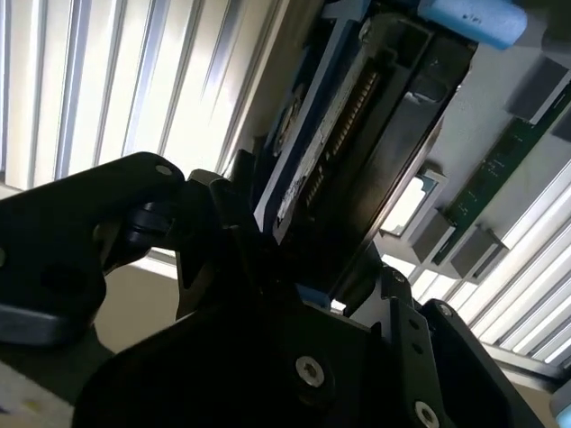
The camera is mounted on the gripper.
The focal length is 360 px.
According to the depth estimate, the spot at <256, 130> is 23cm from the camera.
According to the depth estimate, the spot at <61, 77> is 22cm from the camera.
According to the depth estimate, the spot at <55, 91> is 22cm from the camera.
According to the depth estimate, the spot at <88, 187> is 8cm from the camera.
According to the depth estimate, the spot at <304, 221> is 9cm from the camera.
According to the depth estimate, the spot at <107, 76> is 22cm from the camera.
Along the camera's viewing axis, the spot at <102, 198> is 8cm out.
